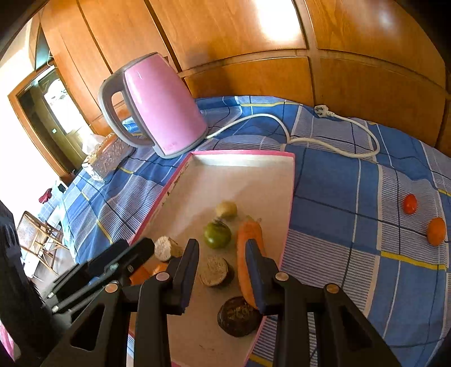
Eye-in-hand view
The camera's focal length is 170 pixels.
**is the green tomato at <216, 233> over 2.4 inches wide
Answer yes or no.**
no

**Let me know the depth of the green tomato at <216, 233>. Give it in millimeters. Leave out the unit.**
188

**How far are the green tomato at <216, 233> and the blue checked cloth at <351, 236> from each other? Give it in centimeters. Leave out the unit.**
16.6

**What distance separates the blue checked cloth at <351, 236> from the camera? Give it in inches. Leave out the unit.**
6.5

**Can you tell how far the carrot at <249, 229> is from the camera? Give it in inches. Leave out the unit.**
7.1

